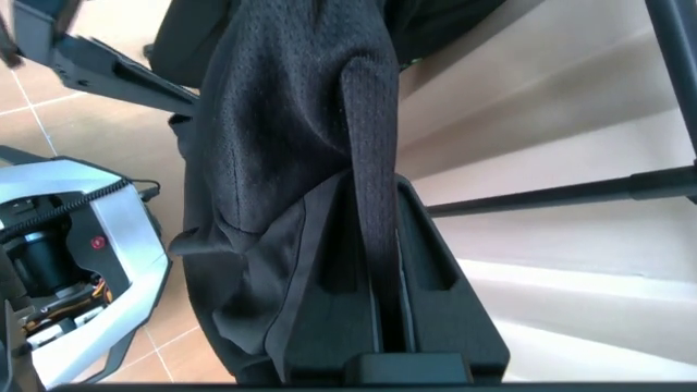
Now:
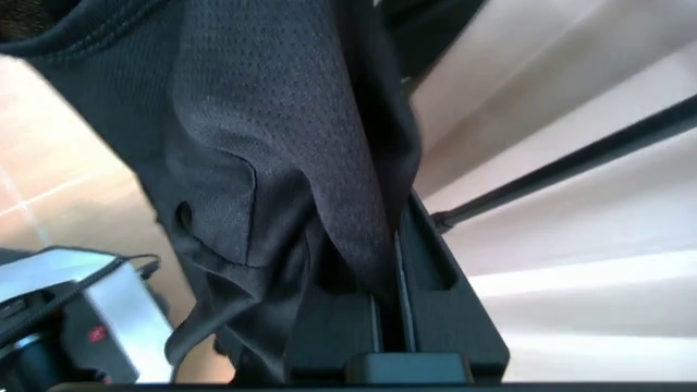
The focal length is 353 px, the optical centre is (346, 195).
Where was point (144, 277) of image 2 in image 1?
[144, 200]
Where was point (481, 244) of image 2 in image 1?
[452, 230]
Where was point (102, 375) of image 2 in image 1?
[98, 276]
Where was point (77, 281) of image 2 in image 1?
[84, 193]
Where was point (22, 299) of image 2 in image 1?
[31, 200]
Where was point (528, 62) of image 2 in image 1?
[529, 86]
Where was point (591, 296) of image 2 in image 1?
[530, 294]
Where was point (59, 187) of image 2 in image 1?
[68, 97]
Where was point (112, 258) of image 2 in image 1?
[118, 178]
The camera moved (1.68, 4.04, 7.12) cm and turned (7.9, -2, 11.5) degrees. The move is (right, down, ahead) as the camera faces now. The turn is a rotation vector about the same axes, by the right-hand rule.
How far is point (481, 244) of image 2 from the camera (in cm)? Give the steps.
Same point in image 1: (452, 230)
Lens distortion: small
Corrected for the turn = (452, 230) rotated by (-7.9, 2, -11.5) degrees = (478, 256)
Shift in y = 256 - 244 = 12 px
Pixels from centre = 256 - 195 = 61 px
Depth = (focal length * move down - pixels from centre * move ahead) / shift = (353 * 4.04 - 61 * 7.12) / 12 = (1426.12 - 434.32) / 12 = 991.8 / 12 = 82.6 cm
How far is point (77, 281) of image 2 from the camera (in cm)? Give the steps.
Same point in image 1: (84, 193)
Lens distortion: small
Corrected for the turn = (84, 193) rotated by (-7.9, 2, -11.5) degrees = (108, 292)
Shift in x = 108 - 77 = 31 px
Pixels from centre = 108 - 346 = -238 px
Depth = (focal length * move right - pixels from centre * move ahead) / shift = (353 * 1.68 - (-238) * 7.12) / 31 = (593.04 - (-1694.56)) / 31 = 2287.6 / 31 = 73.8 cm
